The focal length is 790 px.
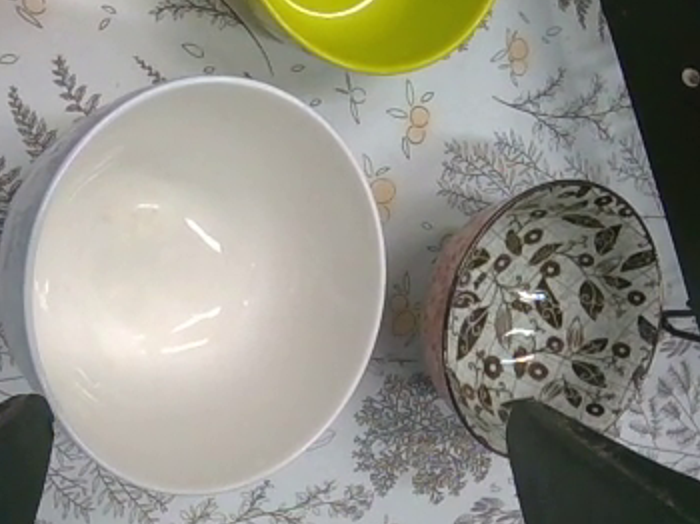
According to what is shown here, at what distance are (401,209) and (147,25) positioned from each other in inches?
5.16

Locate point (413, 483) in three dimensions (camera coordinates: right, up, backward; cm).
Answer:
(3.0, -10.6, -37.2)

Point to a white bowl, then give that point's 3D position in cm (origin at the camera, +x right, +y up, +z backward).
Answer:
(203, 297), at (-5.2, -1.2, -27.1)

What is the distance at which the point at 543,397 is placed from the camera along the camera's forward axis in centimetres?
36.5

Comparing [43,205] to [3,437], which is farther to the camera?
[43,205]

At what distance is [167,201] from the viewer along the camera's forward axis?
0.264 meters

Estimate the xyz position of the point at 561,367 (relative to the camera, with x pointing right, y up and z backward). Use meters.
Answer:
(0.098, -0.050, -0.373)

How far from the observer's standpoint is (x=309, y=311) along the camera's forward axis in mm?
264

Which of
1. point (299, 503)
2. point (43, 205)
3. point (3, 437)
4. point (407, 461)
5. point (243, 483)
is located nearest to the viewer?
point (3, 437)

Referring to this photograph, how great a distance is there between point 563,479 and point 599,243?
0.250 meters

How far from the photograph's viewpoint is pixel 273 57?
31.4 cm

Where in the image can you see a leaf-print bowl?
(541, 307)

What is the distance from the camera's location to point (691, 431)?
1.521 ft

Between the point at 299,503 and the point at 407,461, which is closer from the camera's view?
the point at 299,503

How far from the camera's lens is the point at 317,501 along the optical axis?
347 mm

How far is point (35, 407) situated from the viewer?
138 millimetres

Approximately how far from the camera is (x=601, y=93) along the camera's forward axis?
398mm

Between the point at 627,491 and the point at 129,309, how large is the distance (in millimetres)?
189

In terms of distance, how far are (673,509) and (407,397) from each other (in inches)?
10.78
